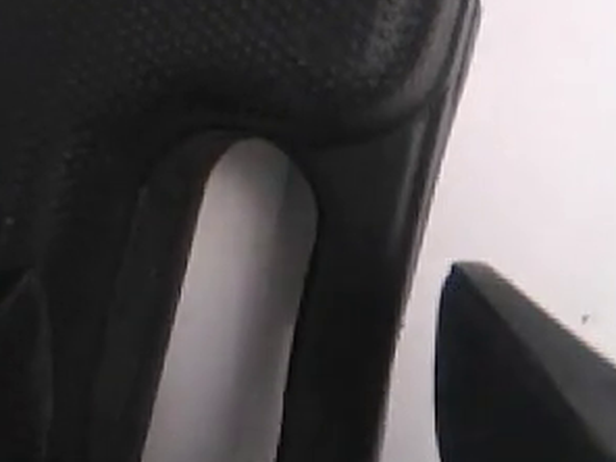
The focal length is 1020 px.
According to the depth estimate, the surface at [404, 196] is fourteen centimetres from the camera.
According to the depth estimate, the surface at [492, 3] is eighteen centimetres from the camera.
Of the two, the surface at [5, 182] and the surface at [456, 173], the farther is the surface at [456, 173].
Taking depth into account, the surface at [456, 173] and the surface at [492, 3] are three centimetres apart.
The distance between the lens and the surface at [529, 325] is ten centimetres.
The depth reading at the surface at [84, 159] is thirteen centimetres.
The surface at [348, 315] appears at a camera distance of fourteen centimetres.
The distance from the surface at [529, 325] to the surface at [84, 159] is six centimetres.
